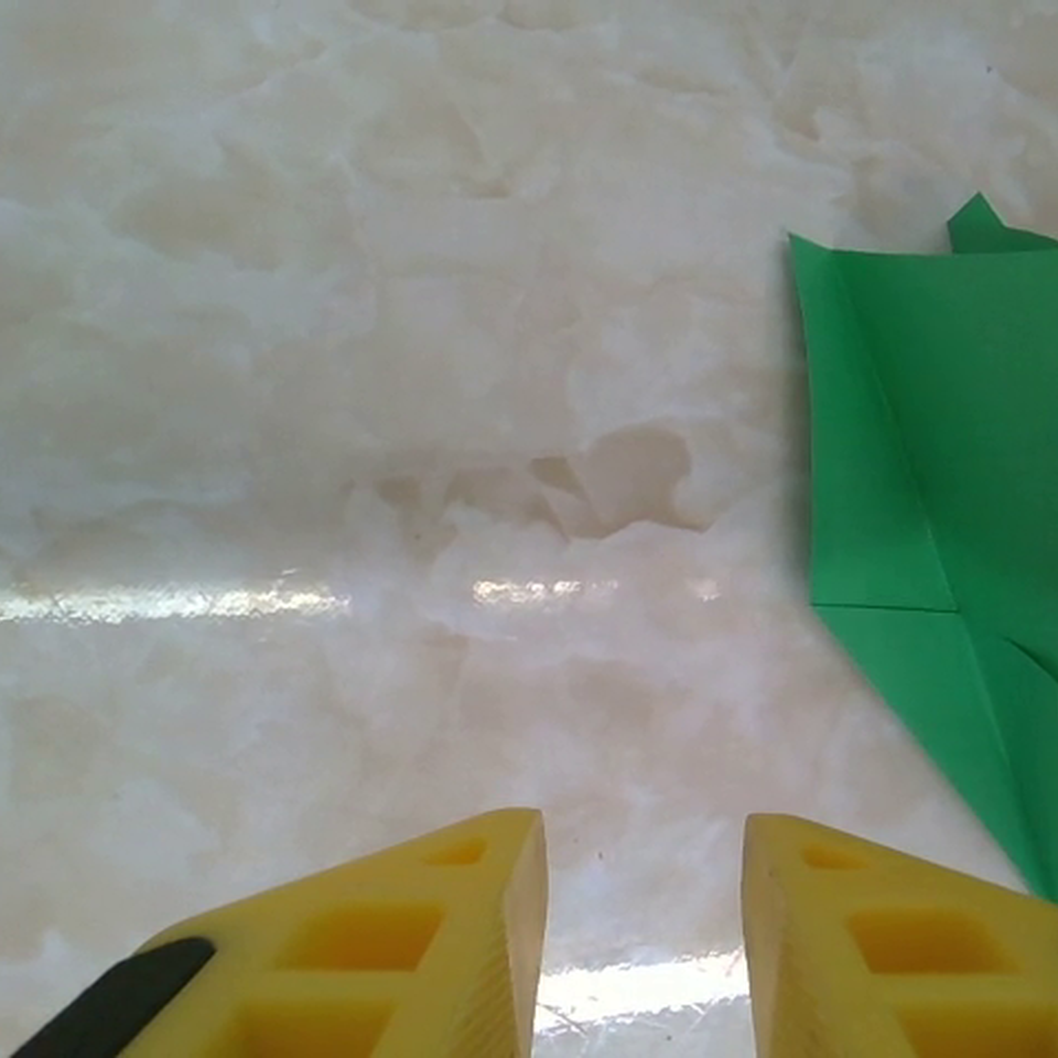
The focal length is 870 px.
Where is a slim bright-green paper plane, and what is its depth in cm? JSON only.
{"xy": [999, 497], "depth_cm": 21.6}
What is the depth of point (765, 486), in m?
0.22
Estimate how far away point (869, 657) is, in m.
0.23
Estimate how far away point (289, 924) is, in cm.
6.7
